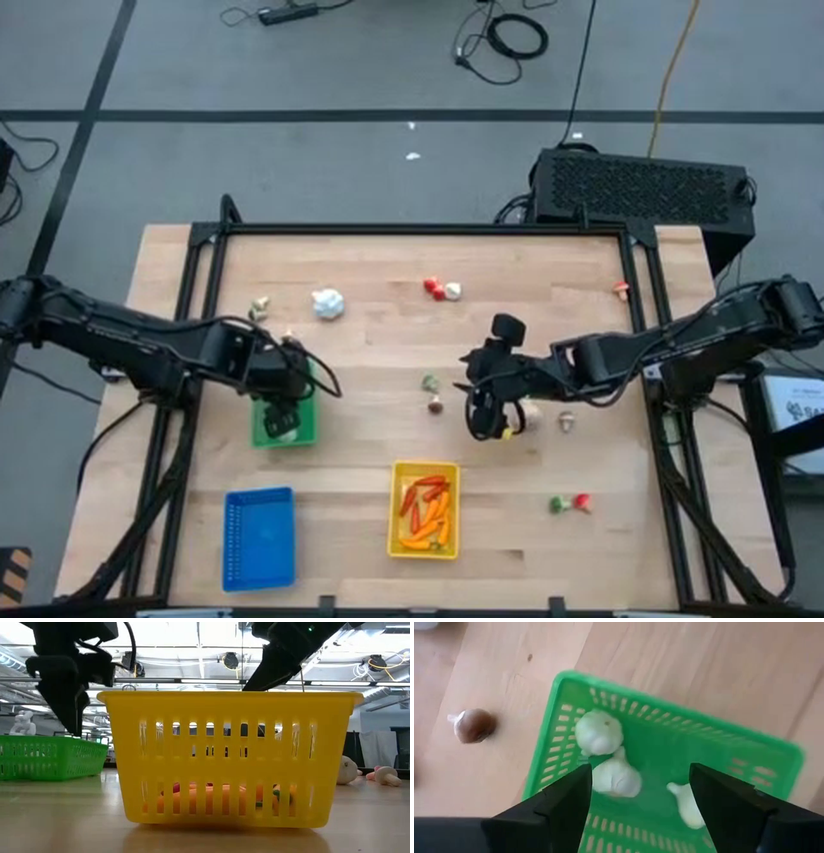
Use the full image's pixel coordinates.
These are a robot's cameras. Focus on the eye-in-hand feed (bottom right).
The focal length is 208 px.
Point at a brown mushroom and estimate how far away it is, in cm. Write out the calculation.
Location: (473, 725)
Endpoints: (469, 710), (478, 742)
Span in pixels = sqrt((478 - 469)^2 + (742 - 710)^2) = 33 px
Physical span ≈ 2.6 cm
Distance = focal length * physical span / span in pixels = 208 * 2.6 / 33 = 16.4 cm
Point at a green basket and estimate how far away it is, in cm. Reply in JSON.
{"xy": [568, 692], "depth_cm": 12.4}
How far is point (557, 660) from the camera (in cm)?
17.2
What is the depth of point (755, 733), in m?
0.121
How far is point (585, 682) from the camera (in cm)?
11.6
